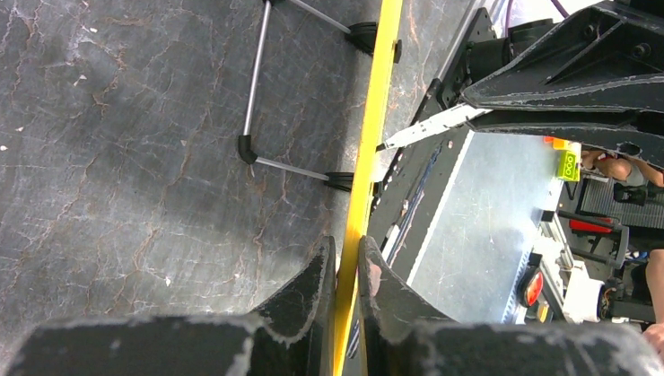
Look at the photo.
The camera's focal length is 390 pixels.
**From the camera's point of view, which is nearer: the point at <593, 98> or the point at <252, 153>? Answer in a sentence.**
Of the point at <593, 98> and the point at <252, 153>, the camera is closer to the point at <593, 98>.

**How much extra depth does the point at <100, 164> have over the point at <638, 1>? Round it. Answer in a sentence.**
Relative to the camera, the point at <100, 164> is deeper than the point at <638, 1> by 8 cm.

**Tell me the distance from the viewpoint to the point at <39, 135>. Round it. Answer in a sentence.**
The camera sees the point at <39, 135> at a depth of 24 cm.

**From the camera, how far is the point at <283, 242>? Round it. Answer in a sentence.**
The camera's distance to the point at <283, 242> comes out to 37 cm.

**Tell me the distance from the viewpoint to the point at <313, 135>. Round it. Answer in a sentence.**
In camera coordinates, the point at <313, 135> has a depth of 39 cm.

**What is the Euclidean distance between the point at <313, 135> and the point at <100, 164>? Round it. Answer in a sentence.**
Between the point at <313, 135> and the point at <100, 164>, the distance is 19 cm.

